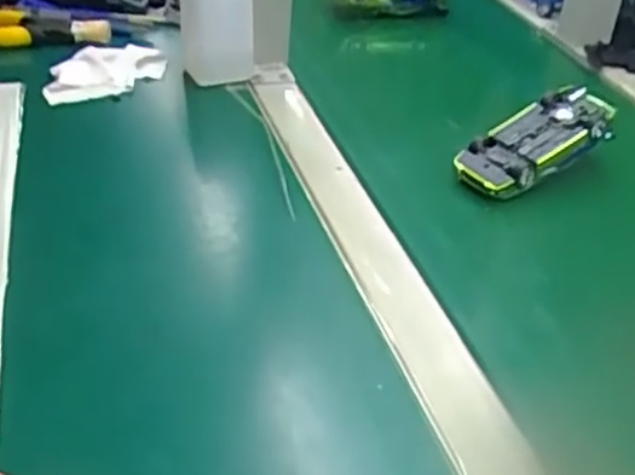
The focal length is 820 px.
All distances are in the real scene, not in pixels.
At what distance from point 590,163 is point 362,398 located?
30.6 cm

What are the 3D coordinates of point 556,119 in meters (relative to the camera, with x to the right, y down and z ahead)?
(0.179, -0.088, 0.615)

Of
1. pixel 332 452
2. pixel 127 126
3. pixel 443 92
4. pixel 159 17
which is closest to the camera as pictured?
pixel 332 452

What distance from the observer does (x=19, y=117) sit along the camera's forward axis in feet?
2.12

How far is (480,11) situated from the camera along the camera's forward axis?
0.88 m

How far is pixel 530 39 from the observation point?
0.91m

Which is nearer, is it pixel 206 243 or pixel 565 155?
pixel 206 243

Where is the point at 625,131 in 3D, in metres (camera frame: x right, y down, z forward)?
(0.231, -0.080, 0.617)

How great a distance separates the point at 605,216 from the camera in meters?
0.66

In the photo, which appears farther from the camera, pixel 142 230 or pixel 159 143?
pixel 159 143

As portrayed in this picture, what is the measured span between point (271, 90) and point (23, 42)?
0.788 feet

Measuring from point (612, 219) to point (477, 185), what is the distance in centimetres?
13.2

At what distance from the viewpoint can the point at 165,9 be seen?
2.789ft

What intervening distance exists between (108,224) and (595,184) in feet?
1.22

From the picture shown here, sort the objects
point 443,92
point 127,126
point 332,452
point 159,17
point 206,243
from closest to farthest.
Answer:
point 332,452 → point 206,243 → point 127,126 → point 159,17 → point 443,92

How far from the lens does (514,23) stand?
897mm

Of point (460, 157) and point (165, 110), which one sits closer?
point (460, 157)

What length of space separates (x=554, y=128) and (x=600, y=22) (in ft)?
0.93

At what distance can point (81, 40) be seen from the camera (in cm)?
77.5

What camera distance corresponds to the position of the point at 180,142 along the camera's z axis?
66.5cm

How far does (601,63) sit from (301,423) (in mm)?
548

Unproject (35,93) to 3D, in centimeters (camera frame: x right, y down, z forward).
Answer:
(-23.7, -12.1, 68.5)

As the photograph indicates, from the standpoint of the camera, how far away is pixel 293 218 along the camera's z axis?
1.873 feet
